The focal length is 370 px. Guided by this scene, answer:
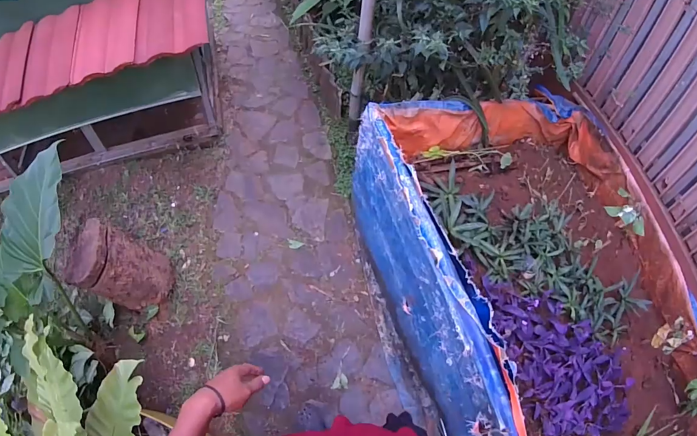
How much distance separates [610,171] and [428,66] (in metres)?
1.229

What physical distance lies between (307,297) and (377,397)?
1.826ft

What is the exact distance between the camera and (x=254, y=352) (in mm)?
1535

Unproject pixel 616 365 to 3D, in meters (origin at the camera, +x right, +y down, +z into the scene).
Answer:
(1.106, 0.663, 1.185)

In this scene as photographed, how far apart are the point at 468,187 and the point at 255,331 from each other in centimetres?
117.6

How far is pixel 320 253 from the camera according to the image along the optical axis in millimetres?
1812

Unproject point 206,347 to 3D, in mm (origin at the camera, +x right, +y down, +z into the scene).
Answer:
(-637, 592, 1526)

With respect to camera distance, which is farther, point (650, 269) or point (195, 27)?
point (650, 269)

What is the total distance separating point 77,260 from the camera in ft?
3.729

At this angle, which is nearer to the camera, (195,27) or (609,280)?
(195,27)

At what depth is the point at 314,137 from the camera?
7.257ft

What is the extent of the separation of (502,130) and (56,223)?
6.450ft

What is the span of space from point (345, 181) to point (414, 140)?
0.512 meters

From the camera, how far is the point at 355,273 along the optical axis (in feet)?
5.776

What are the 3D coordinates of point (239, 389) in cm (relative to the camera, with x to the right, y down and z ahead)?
(-17.3, 27.4, 52.8)

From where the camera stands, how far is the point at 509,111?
1682 millimetres

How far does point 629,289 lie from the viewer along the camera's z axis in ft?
4.480

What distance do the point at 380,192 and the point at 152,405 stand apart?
1.408 metres

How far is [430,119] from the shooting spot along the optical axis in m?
1.567

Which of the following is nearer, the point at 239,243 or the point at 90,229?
the point at 90,229

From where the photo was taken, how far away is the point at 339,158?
2.133 meters
